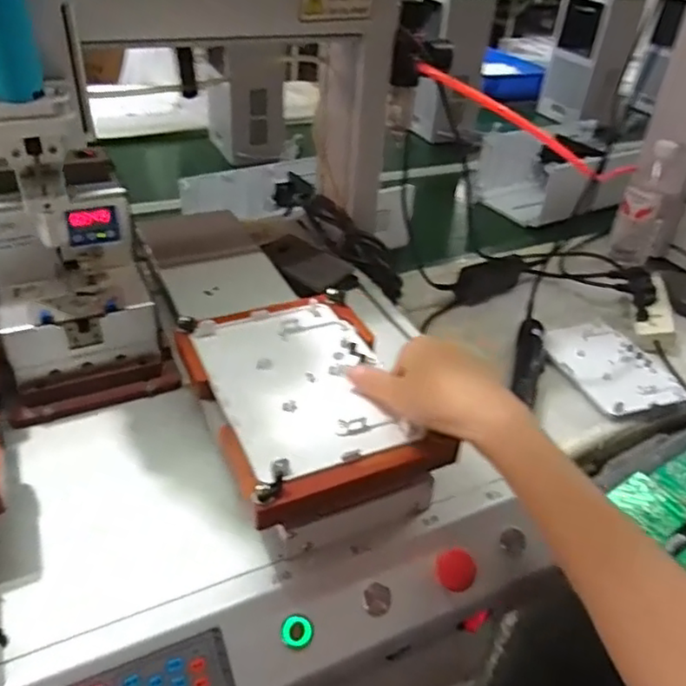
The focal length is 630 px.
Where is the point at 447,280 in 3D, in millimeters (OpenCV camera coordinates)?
(159, -95, 957)

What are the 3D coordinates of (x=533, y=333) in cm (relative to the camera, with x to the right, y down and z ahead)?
(26.2, -1.3, 86.4)

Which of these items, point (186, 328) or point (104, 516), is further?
point (186, 328)

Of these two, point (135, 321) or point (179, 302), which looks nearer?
point (135, 321)

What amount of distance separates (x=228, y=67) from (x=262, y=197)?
0.38 meters

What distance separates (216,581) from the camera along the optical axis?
427 mm

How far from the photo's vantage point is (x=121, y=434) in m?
0.53

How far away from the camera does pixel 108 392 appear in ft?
1.83

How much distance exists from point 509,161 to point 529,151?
49 mm

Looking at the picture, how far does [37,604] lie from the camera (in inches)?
15.98

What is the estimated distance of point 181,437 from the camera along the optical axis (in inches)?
20.49

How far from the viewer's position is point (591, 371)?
0.85 metres

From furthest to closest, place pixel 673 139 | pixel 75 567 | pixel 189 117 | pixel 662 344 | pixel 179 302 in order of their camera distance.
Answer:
pixel 189 117
pixel 673 139
pixel 662 344
pixel 179 302
pixel 75 567

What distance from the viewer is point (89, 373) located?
54.8 cm

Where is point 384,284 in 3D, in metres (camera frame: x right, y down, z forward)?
(0.050, -0.071, 0.762)

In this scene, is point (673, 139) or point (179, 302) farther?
point (673, 139)

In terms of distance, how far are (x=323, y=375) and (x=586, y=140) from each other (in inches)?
45.40

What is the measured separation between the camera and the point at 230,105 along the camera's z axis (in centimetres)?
137.7

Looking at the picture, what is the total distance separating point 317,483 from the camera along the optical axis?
0.42m

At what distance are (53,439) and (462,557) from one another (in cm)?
34.0

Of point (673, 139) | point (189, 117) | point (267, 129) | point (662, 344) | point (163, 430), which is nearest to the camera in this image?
point (163, 430)

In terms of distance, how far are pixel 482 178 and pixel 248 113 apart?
0.53 meters

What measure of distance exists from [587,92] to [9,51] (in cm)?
166.7
